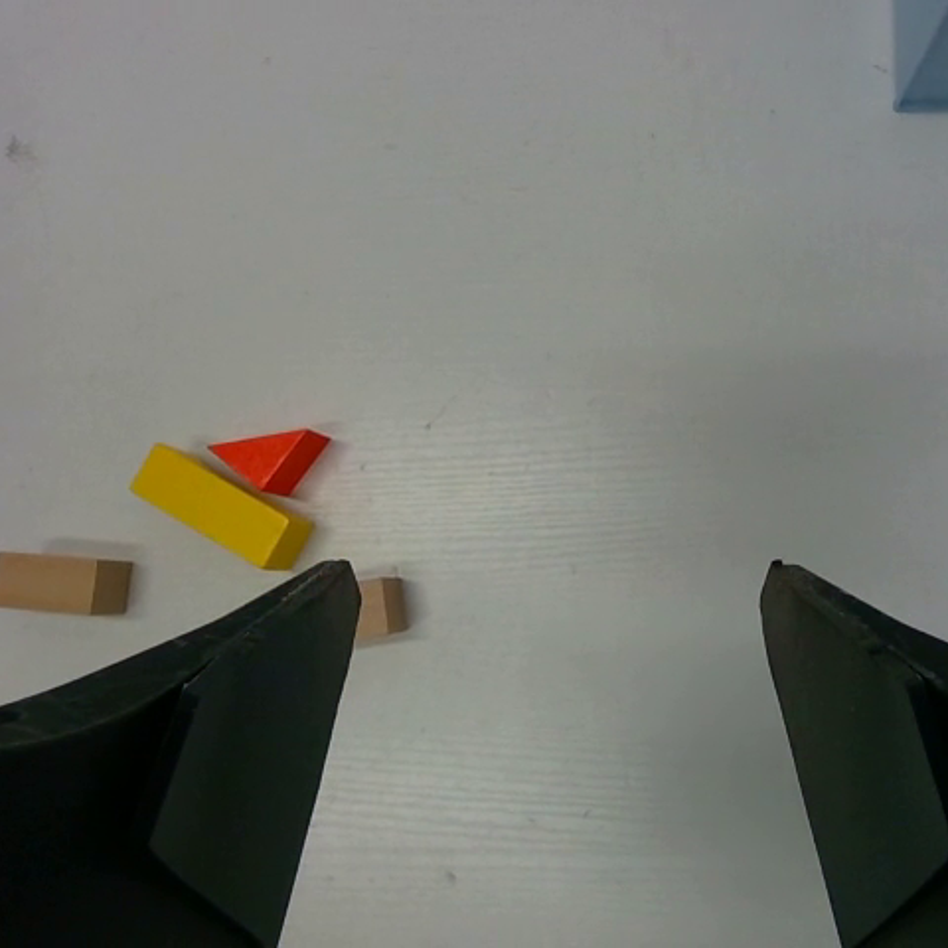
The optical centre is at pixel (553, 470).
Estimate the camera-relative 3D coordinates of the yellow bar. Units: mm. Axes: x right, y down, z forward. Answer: (-123, 27, 331)
